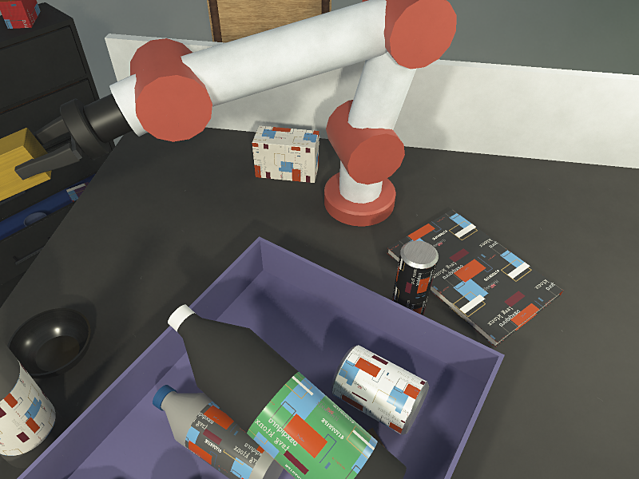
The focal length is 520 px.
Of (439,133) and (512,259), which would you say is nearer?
(512,259)

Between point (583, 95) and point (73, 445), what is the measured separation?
101.4 cm

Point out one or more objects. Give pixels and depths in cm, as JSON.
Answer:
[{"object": "box", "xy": [286, 153], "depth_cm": 99.3}, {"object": "bottle", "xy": [279, 404], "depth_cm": 55.0}, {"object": "book", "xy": [482, 278], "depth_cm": 85.2}, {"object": "can", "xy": [379, 389], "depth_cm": 64.8}]

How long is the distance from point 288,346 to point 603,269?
0.551 m

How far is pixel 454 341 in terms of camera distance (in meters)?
0.712

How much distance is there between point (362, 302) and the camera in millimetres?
773

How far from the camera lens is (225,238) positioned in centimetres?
92.8

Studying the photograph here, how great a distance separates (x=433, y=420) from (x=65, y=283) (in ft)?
2.010

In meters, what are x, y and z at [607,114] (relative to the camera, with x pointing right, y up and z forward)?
(0.556, 0.241, 1.004)

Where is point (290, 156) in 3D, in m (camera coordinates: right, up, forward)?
(-0.056, 0.160, 0.996)

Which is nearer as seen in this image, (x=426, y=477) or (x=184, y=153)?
(x=426, y=477)

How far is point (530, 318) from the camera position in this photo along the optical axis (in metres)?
0.811

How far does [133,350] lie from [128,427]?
0.120 metres

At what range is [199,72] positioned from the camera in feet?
2.316

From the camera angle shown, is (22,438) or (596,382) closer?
(22,438)

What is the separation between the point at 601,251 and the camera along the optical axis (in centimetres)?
91.3

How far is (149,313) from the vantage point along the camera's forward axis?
2.667 ft

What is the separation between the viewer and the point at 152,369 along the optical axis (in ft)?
2.309
